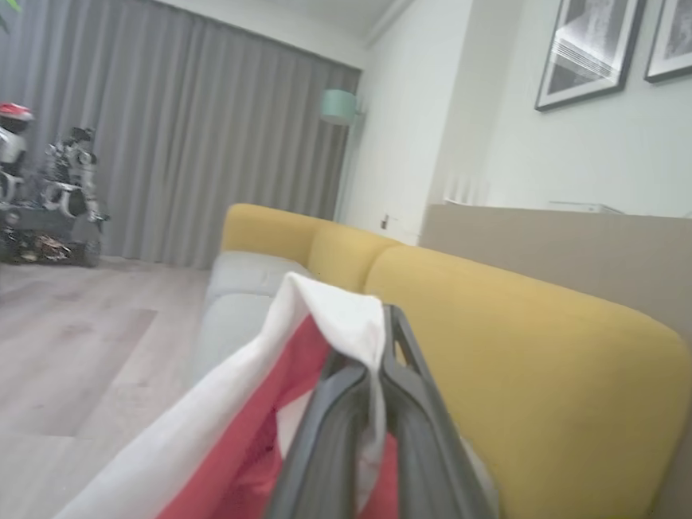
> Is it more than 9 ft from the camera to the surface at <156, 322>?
Nope
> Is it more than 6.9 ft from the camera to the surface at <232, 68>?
Yep
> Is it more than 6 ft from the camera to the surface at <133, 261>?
Yep
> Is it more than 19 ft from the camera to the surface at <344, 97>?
Nope
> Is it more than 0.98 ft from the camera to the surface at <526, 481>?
Yep
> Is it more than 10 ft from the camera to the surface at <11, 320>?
Nope
